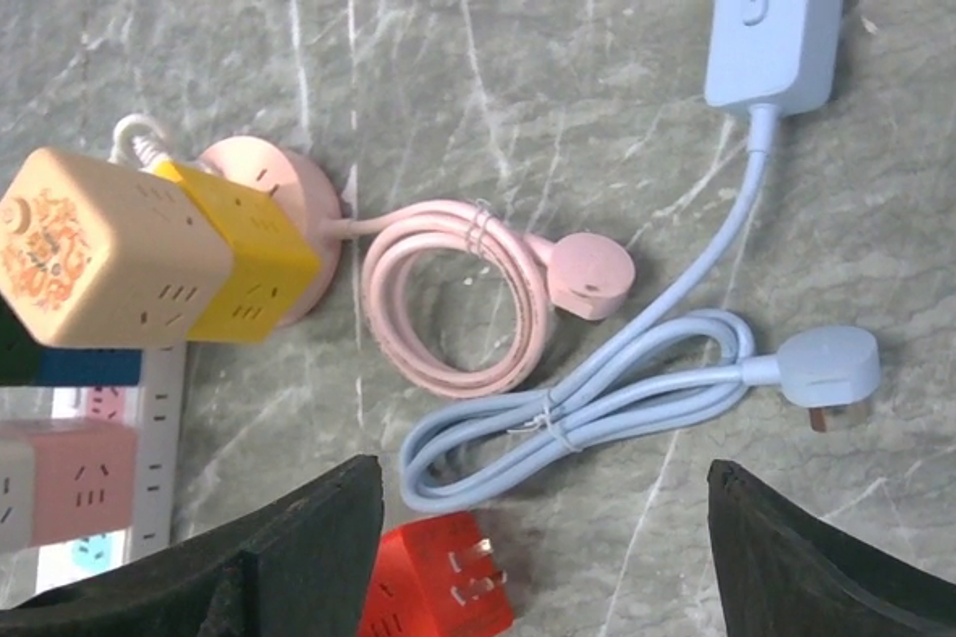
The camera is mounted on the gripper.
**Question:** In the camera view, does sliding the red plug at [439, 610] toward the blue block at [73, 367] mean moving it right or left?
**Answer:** left

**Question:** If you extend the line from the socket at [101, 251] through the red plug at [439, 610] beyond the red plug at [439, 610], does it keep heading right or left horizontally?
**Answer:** right

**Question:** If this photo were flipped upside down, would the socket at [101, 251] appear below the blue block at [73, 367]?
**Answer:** yes

